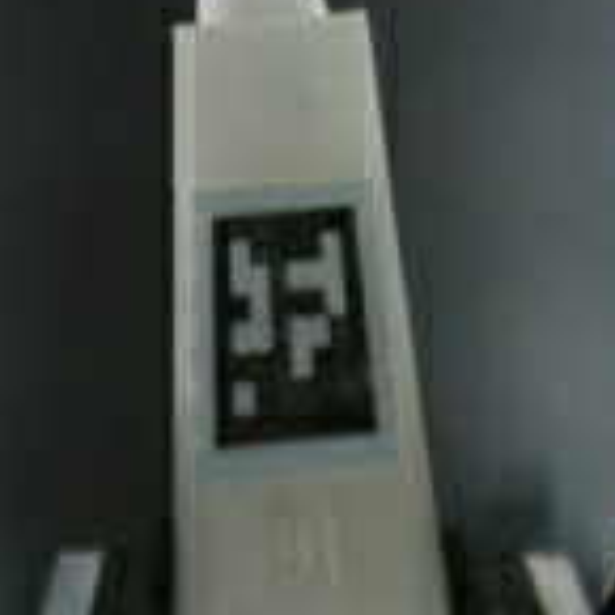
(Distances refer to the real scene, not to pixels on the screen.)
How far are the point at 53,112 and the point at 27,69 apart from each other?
1.3cm

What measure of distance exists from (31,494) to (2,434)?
0.113 feet

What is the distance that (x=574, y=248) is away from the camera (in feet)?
0.98

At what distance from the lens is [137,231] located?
0.854 ft

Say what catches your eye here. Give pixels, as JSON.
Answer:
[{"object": "leg", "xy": [303, 282]}]

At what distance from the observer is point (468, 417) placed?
0.36 meters

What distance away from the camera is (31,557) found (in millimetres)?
377

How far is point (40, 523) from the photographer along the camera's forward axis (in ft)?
1.18

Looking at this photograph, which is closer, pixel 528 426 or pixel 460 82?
pixel 460 82

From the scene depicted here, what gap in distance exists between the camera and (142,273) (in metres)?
0.27

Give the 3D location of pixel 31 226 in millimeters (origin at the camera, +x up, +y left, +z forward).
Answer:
(17, 106, 253)

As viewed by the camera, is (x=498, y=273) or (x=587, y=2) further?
(x=498, y=273)

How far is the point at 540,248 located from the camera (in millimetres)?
296

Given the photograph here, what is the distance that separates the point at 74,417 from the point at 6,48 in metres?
0.13

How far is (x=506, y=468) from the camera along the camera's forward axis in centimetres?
38.7

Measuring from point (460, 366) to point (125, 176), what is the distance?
6.79 inches

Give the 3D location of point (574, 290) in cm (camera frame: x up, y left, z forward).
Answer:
(0.5, -12.1, 31.3)

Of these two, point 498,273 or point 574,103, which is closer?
point 574,103
